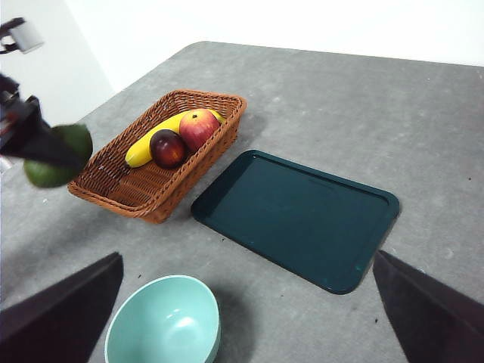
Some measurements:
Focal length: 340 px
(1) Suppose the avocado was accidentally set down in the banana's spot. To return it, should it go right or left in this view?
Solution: left
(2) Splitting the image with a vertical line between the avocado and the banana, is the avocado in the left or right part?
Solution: left
